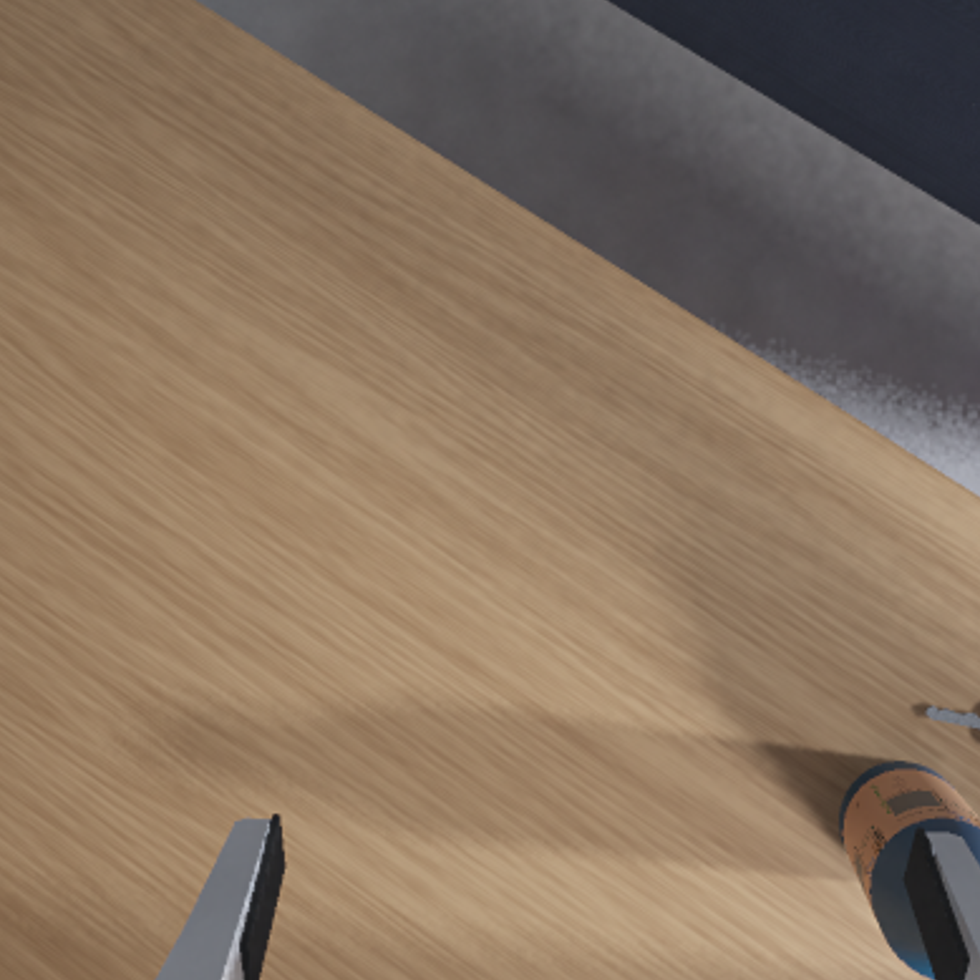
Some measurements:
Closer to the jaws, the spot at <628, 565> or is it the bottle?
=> The bottle is closer.
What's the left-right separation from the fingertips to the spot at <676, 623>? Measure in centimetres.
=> Something like 6 centimetres to the right.
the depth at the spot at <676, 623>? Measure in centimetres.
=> Somewhere near 58 centimetres.
